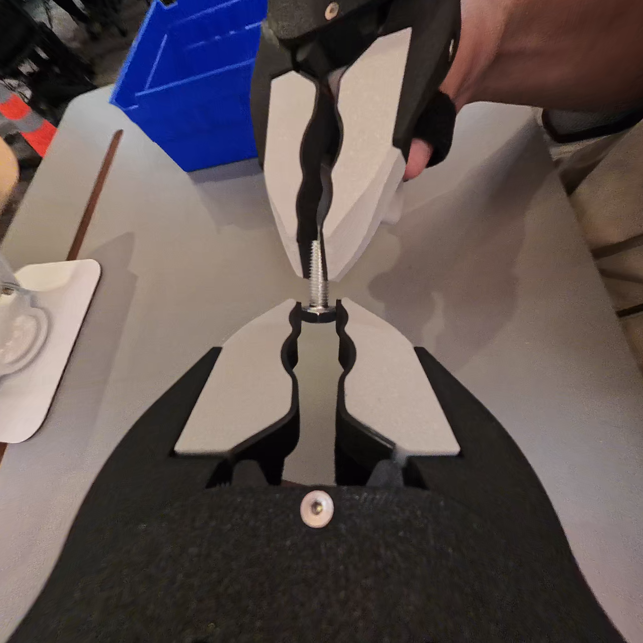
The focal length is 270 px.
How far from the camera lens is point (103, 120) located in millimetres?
493

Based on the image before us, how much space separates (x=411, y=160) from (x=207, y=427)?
0.13 m

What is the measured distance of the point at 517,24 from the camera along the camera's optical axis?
157mm

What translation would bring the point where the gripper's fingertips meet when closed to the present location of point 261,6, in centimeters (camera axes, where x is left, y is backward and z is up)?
(7.8, -21.5, 40.8)

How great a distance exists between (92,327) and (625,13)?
0.53 meters

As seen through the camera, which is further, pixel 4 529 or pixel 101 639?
pixel 4 529

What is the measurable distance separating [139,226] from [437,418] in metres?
0.44

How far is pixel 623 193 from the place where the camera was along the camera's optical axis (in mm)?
228

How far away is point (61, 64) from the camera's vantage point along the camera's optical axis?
2.21 m

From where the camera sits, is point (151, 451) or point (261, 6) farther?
point (261, 6)

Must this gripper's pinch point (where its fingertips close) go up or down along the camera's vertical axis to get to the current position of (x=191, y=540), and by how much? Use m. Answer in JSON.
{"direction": "down", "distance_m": 0.046}

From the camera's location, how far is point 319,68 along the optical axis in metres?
0.12

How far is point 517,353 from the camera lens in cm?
20.9

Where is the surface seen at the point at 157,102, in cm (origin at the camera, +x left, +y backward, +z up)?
(17.4, -28.6, 23.3)

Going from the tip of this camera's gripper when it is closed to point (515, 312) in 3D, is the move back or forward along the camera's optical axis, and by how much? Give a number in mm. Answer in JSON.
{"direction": "forward", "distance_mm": 77}

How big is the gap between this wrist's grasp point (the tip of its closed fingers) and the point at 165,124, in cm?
32.8

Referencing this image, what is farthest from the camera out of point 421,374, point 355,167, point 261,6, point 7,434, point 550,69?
point 261,6

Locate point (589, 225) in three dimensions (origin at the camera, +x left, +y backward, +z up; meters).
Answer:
(-0.250, -0.252, 0.089)

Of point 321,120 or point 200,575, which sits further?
point 321,120

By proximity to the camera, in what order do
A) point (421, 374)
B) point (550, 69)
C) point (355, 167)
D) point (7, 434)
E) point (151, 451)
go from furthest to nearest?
point (7, 434) → point (550, 69) → point (355, 167) → point (421, 374) → point (151, 451)

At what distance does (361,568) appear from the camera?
4.2cm

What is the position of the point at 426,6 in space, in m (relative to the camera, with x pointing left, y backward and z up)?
(-0.036, -0.093, 0.109)

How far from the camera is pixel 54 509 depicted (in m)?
0.25

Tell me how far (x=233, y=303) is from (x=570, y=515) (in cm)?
31.2

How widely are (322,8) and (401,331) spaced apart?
0.20 meters

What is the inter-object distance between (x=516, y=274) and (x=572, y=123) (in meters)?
0.23

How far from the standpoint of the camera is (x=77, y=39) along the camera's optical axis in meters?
2.63
